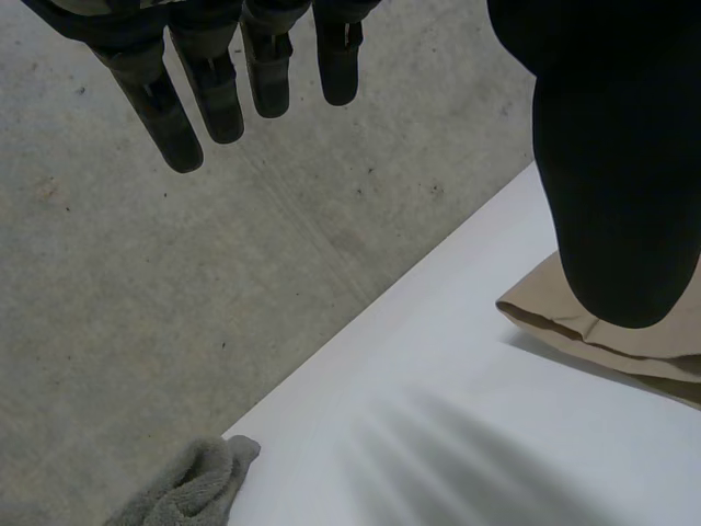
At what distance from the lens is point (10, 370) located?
1.805 feet

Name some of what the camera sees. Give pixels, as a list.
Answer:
- trousers (613, 340)

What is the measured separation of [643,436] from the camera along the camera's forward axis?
0.661ft

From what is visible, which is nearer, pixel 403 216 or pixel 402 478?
pixel 402 478

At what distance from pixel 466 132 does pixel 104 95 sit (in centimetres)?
55.9

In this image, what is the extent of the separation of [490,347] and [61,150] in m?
0.59

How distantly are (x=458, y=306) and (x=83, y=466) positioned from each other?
0.54m

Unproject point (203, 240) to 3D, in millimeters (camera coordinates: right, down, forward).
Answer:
(-214, -38, 619)

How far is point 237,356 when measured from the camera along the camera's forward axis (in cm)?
63.3

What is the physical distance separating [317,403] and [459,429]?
0.23 metres

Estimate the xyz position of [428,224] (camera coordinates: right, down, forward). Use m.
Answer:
(0.130, -0.072, 0.723)

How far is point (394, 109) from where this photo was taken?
27.78 inches

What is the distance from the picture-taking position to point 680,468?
7.09 inches

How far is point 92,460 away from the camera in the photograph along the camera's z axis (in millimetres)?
578

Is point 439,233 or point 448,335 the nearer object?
point 448,335

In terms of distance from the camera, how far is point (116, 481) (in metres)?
0.59

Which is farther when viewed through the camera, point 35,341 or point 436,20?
point 436,20

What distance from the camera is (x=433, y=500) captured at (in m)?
0.25
